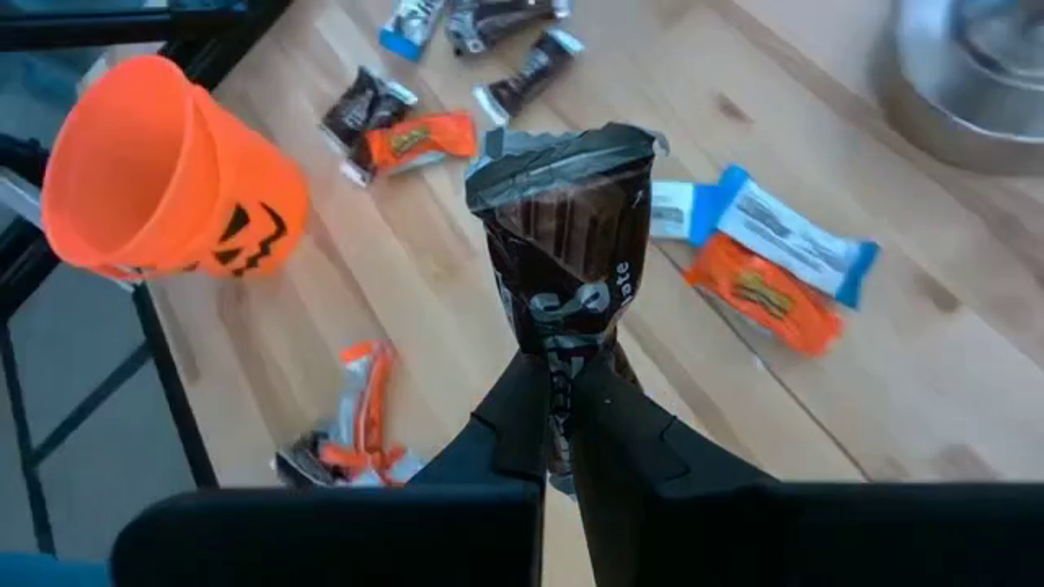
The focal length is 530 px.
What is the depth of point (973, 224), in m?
0.25
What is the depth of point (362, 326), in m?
0.38
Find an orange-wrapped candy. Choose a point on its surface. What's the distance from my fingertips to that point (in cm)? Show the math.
Where the fingertips would meet: pixel (570, 380), depth ≈ 10.9 cm
Orange-wrapped candy: pixel (767, 294), depth ≈ 26.5 cm
Forward = object depth − fingertip depth = 26.5 − 10.9 = 15.6 cm
Right of the fingertips ≈ 11.4 cm
Down from the fingertips ≈ -1.6 cm
Total distance = √(forward² + right² + down²) = √(15.6² + 11.4² + (-1.6)²) = 19.4 cm
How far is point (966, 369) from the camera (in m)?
0.24
